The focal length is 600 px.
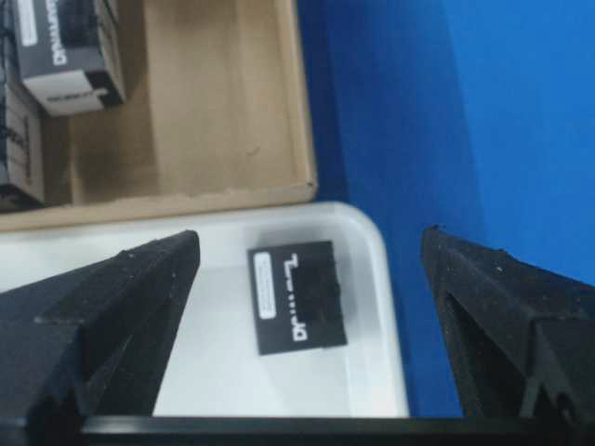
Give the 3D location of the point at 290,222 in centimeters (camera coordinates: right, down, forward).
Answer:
(-0.2, -0.5, 34.4)

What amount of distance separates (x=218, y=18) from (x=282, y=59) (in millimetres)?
52

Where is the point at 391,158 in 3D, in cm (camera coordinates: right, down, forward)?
(6.5, -4.8, 40.3)

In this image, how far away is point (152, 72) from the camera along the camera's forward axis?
40.0 cm

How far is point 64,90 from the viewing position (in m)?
0.357

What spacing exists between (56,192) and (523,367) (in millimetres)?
338

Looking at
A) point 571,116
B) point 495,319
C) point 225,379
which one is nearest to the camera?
point 495,319

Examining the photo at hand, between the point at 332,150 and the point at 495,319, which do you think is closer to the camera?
the point at 495,319

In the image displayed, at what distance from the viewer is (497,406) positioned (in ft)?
0.385

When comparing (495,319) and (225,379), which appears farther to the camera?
(225,379)

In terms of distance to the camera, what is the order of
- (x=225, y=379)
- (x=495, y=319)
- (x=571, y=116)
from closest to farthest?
(x=495, y=319), (x=225, y=379), (x=571, y=116)

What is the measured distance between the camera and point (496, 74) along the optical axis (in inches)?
16.53

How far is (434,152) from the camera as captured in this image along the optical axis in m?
0.406

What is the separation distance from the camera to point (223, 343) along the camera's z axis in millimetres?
368

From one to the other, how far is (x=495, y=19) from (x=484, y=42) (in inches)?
0.79

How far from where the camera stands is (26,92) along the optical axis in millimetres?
364

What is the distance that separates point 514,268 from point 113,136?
0.323m

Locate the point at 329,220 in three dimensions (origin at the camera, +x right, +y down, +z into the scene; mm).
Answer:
(21, -6, 348)

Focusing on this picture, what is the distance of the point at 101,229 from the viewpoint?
0.332m

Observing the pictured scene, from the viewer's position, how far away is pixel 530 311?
0.098m

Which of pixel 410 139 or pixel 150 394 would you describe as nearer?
pixel 150 394

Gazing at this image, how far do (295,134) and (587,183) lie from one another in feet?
0.665

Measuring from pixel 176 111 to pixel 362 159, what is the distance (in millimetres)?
126
